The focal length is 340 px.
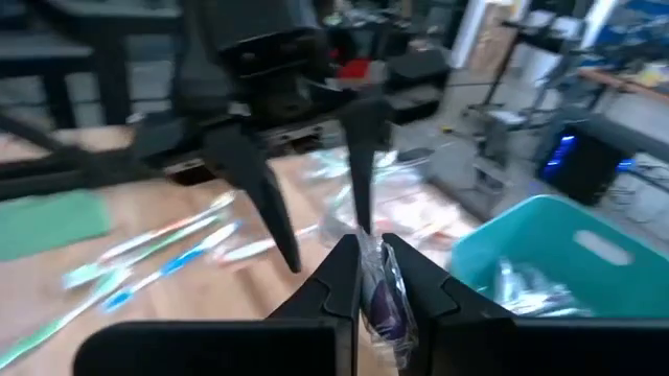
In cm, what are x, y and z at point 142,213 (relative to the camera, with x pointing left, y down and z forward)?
(25.8, 3.4, 43.5)

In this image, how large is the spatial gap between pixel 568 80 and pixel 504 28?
1.115 m

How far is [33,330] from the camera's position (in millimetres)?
296

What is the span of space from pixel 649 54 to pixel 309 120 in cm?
361.7

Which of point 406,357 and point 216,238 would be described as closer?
point 406,357

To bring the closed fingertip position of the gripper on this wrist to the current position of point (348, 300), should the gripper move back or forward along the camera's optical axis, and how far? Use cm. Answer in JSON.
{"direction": "back", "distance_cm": 4.5}

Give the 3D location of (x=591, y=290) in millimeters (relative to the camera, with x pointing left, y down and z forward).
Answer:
(-333, 139, 447)

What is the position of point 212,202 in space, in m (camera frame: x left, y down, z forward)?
(0.184, 0.021, 0.482)

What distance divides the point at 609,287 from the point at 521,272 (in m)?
0.102

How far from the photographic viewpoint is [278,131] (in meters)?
0.196

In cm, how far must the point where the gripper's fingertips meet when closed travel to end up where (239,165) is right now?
10.4

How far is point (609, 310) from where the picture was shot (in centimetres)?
43.1

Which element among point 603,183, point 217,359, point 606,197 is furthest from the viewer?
point 606,197

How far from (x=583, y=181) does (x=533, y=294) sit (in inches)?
107.82

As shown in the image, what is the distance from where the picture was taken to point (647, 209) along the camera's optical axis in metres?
2.695

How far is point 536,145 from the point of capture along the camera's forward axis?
3466 millimetres

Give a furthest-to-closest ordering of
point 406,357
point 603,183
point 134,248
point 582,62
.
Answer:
point 582,62 → point 603,183 → point 134,248 → point 406,357

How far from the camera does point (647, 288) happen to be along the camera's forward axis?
39.8cm

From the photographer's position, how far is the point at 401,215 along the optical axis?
1.812 feet

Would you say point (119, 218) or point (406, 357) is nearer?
point (406, 357)

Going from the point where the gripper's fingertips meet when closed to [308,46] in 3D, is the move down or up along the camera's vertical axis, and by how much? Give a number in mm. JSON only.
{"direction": "up", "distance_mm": 86}

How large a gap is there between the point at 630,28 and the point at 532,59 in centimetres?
93.9

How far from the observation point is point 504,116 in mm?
3608

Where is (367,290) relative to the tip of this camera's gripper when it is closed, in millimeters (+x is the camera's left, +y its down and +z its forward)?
(4, 7, -26)

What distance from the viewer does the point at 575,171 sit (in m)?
2.665

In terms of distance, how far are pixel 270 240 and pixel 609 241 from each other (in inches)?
17.27
